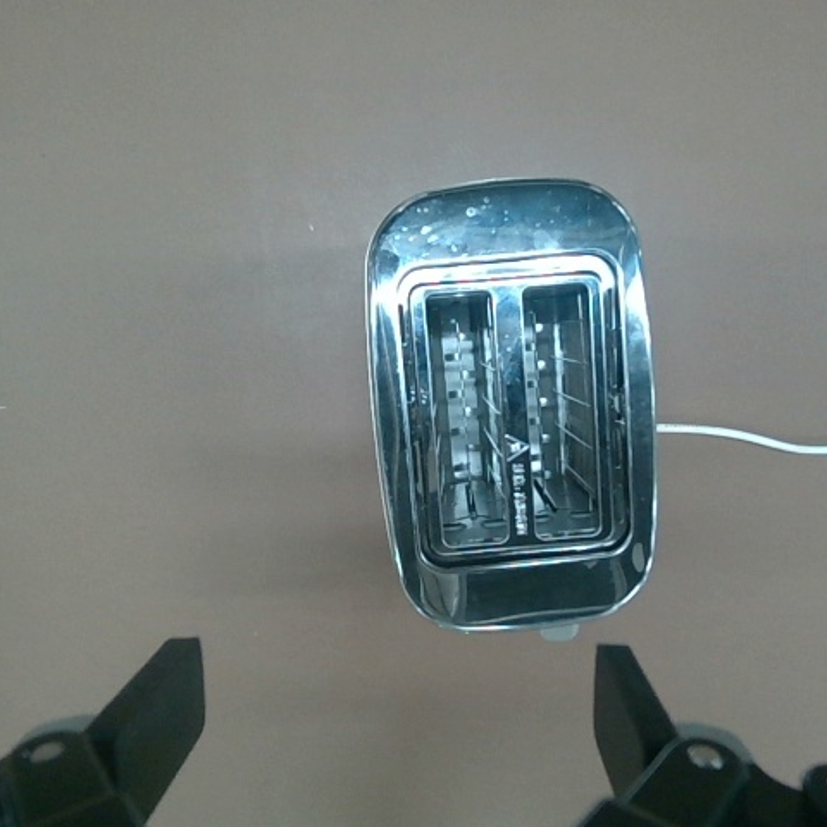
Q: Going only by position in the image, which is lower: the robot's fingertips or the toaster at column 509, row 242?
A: the robot's fingertips
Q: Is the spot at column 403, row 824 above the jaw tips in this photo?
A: no
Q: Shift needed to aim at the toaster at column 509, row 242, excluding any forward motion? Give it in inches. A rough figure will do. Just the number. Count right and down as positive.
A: 2, -5
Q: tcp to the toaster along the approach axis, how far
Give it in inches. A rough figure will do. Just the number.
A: 8
